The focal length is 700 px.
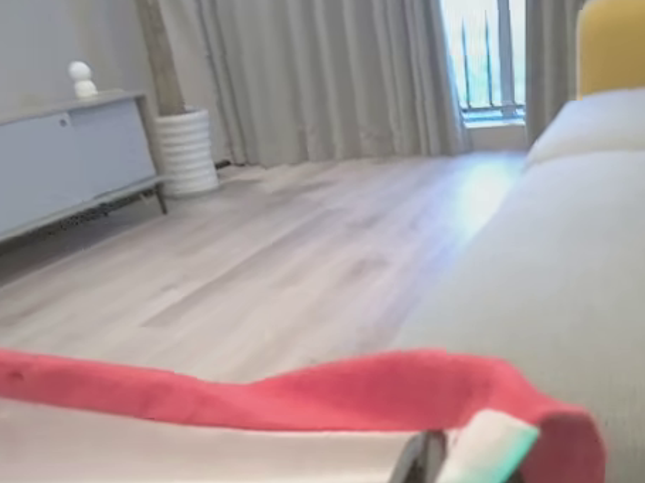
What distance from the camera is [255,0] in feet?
12.909

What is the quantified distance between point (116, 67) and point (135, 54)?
141 millimetres

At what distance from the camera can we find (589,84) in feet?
8.538

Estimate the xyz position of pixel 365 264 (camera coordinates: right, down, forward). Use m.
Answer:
(0.127, 0.067, 2.121)

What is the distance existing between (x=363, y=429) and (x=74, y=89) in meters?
3.354

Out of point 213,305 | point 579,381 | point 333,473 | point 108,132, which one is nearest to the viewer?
point 333,473

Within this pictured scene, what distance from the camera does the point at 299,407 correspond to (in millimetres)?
123

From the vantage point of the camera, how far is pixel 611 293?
26.30 inches

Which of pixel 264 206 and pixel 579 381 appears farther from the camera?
pixel 264 206

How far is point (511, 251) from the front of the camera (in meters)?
0.877

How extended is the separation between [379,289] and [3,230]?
4.224 feet

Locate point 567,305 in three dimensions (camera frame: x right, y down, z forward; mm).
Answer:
(240, 59, 667)

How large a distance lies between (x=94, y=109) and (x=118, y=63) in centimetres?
70.5

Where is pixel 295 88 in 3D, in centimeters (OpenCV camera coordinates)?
(-11.9, -77.8, 398.0)

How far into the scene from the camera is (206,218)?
3.033 metres

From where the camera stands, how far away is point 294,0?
3.856 metres

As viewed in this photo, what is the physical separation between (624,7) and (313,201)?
1.373 metres

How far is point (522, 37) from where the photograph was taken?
11.603 feet

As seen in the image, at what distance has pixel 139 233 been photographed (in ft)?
9.627

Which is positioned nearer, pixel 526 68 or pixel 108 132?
pixel 108 132

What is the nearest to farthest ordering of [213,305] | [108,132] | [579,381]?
[579,381]
[213,305]
[108,132]

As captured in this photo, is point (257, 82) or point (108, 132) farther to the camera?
point (257, 82)

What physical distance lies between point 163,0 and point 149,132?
2.662ft
